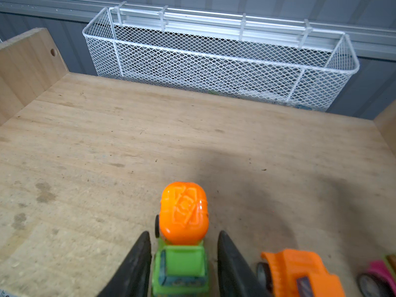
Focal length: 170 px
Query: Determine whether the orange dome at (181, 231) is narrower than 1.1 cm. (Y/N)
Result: N.
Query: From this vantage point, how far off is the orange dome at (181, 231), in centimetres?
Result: 8 cm.
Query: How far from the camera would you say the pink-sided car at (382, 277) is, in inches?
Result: 3 in.
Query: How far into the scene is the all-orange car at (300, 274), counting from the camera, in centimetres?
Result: 8 cm.
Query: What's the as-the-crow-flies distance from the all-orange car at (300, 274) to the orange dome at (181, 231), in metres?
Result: 0.06 m.
